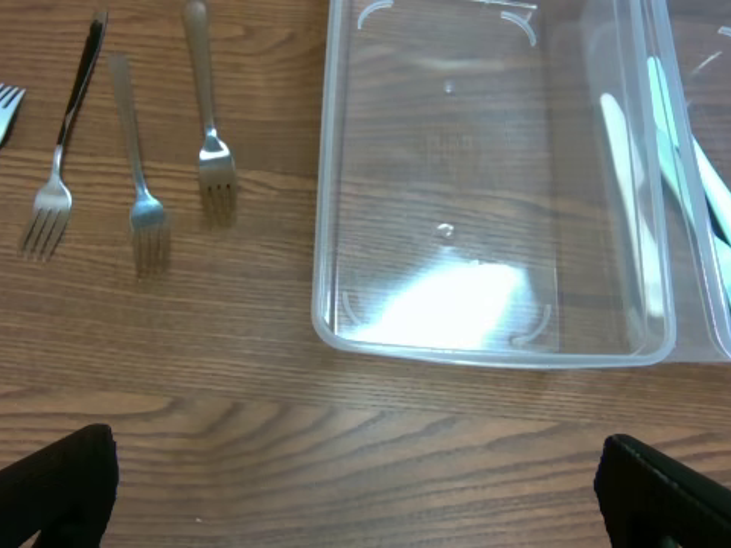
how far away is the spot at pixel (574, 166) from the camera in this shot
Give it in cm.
It's about 37.9 centimetres away.
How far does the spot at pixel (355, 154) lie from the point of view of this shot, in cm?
Around 36.4 centimetres.
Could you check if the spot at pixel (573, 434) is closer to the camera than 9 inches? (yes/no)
No
